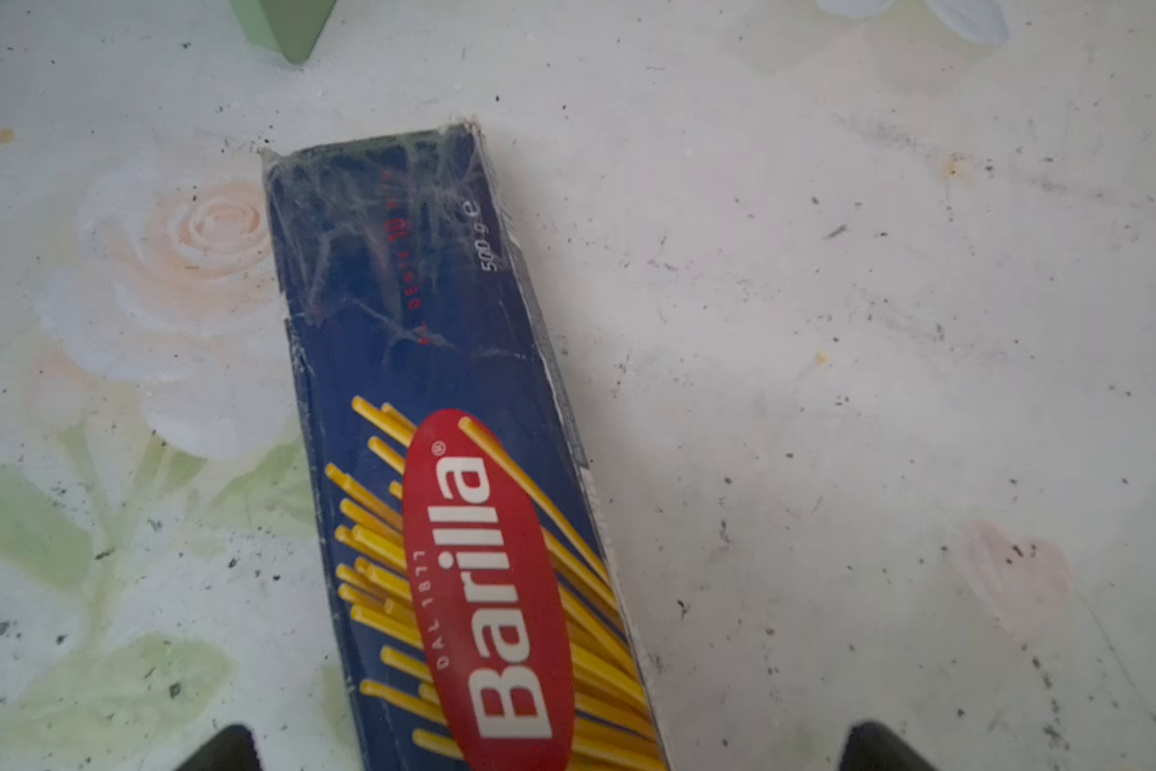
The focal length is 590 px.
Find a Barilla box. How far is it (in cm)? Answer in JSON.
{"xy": [417, 297], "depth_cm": 15.8}
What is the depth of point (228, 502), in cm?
18.0
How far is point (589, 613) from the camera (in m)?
0.139
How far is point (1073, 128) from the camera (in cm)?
24.7
